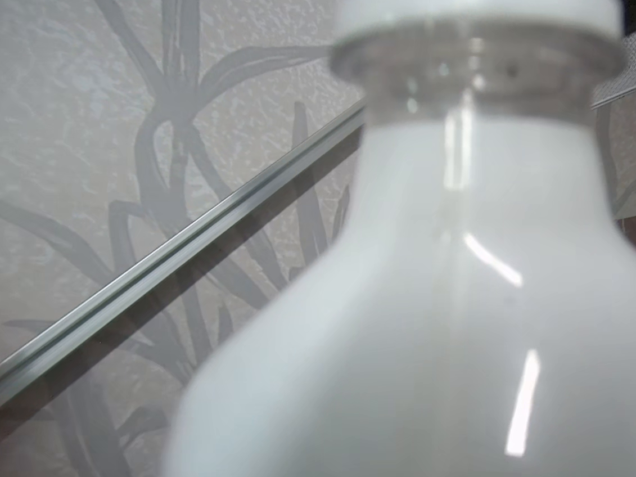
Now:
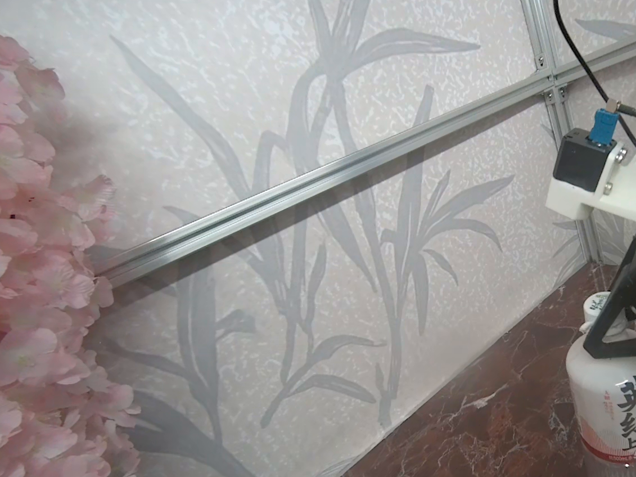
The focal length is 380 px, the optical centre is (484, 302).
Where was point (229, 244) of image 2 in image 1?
[105, 339]
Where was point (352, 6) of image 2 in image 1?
[180, 36]
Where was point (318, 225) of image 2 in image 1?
[210, 287]
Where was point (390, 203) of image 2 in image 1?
[289, 238]
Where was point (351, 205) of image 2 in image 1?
[244, 254]
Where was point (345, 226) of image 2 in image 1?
[243, 278]
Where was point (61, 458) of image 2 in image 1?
out of view
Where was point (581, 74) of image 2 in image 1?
hidden
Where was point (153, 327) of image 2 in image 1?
[34, 462]
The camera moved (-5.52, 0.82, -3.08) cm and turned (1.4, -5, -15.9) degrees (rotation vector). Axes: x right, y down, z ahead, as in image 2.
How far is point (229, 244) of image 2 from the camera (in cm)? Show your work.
Match in image 1: (105, 339)
Lens distortion: small
With the camera's turn undone = (105, 339) rotated by (-1.4, 5, 15.9) degrees = (169, 252)
Parallax in x = 169 - 229 = -60 px
Pixels from centre = 169 - 484 = -315 px
Depth = (focal length · move right - pixels from centre · move ahead) / parallax = (380 · (-5.52) - (-315) · (-3.08)) / (-60) = (-2097.6 - 970.2) / (-60) = -3067.8 / (-60) = 51.1 cm
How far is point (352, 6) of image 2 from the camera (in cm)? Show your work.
Match in image 1: (180, 36)
Lens distortion: small, but non-square pixels can throw off triangulation
Estimated depth ≈ 56.6 cm
